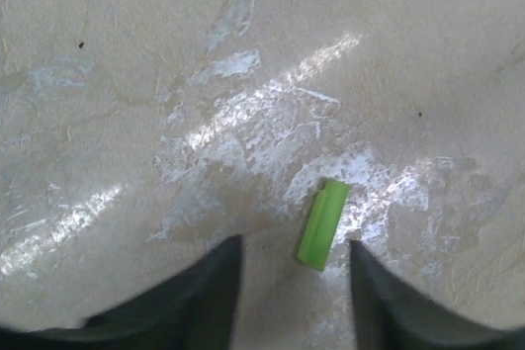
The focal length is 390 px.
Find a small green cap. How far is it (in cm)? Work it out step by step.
Position in the image: (321, 223)
Opposite edges: (308, 265), (337, 180)
Apparent size = sqrt((337 - 308)^2 + (265 - 180)^2) = 90 px
True size: about 4.1 cm
Distance from the camera = focal length * true size / apparent size = 390 * 4.1 / 90 = 17.8 cm
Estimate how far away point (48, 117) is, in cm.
15.4
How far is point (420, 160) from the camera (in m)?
0.192
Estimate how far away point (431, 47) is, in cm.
19.1
